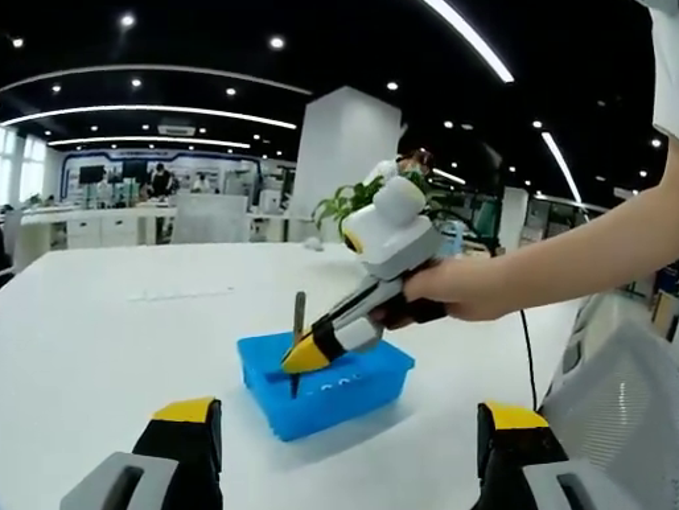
1. Compute the depth of the spot at x=555, y=254 in camera coordinates.
About 17.5 cm
2. Compute the depth of the blue container located at x=356, y=391 in camera coordinates.
About 24.1 cm
3. Compute the depth of the spot at x=426, y=283 in camera coordinates.
About 21.8 cm
4. Compute the depth of the spot at x=218, y=271 in camera coordinates.
About 70.0 cm
5. Compute the depth of the spot at x=223, y=324 in camera coordinates.
About 42.4 cm
6. Compute the depth of the spot at x=527, y=253 in camera coordinates.
About 19.0 cm
7. How far off is the spot at x=156, y=75 from whoever took this picture?
About 261.0 cm
